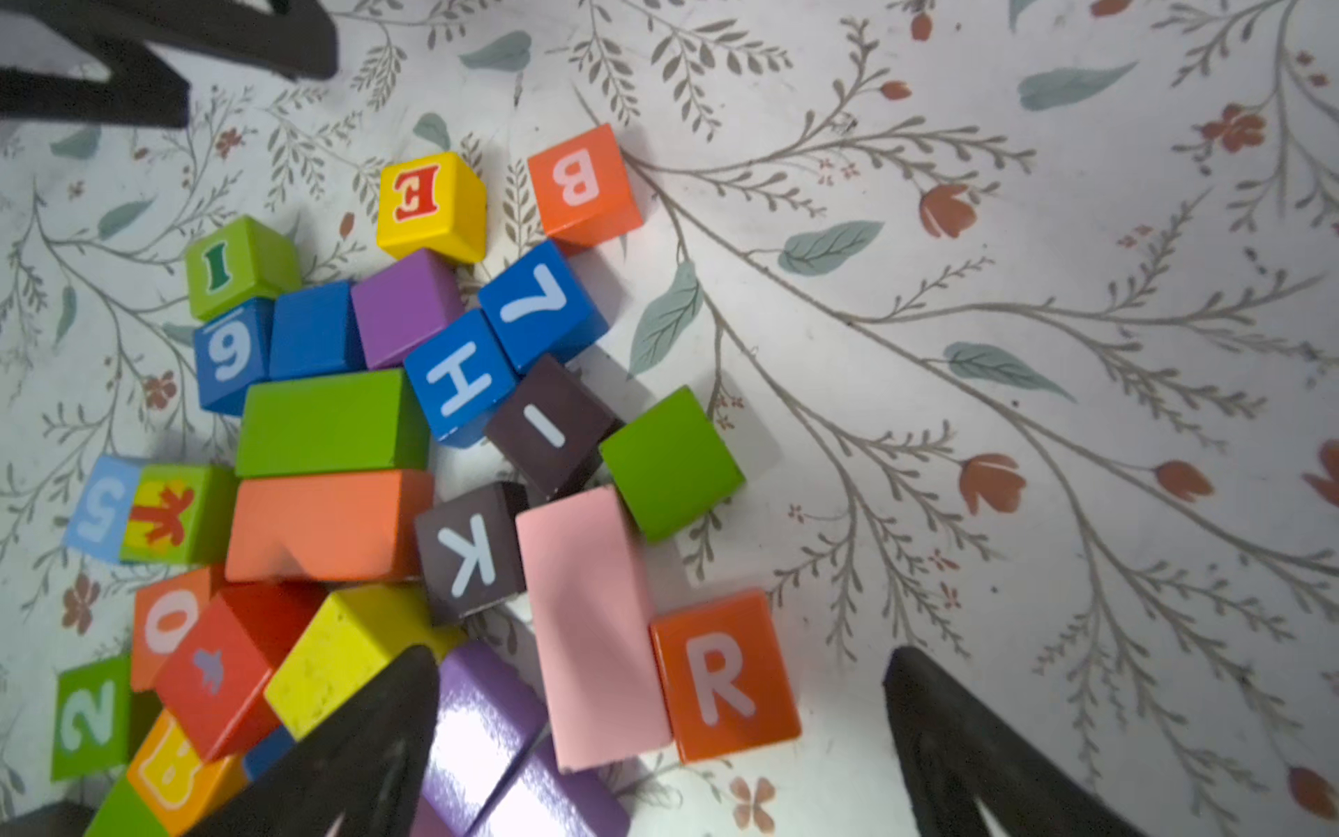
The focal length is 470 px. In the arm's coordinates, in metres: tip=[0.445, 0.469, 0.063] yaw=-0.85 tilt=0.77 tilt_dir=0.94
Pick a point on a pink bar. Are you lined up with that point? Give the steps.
Pink bar: pixel (589, 623)
Going straight down, the gripper lands at: (682, 660)
Gap right in the picture ≈ -0.024 m
Gap up in the picture ≈ 0.008 m
Picture right, in the arm's axes = (cos(yaw), sin(yaw)) = (cos(-0.85), sin(-0.85)) = (0.660, -0.751)
Picture up, in the arm's axes = (-sin(yaw), cos(yaw)) = (0.751, 0.660)
Move = gap right × picture right + gap up × picture up = -0.024 × (0.660, -0.751) + 0.008 × (0.751, 0.660) = (-0.010, 0.023) m
New position = tip + move = (0.445, 0.469) + (-0.010, 0.023) = (0.435, 0.492) m
Distance to move = √((-0.010)² + 0.023²) = 0.025 m
Lined up (within 0.02 m)? 0.025 ≥ 0.02, so no
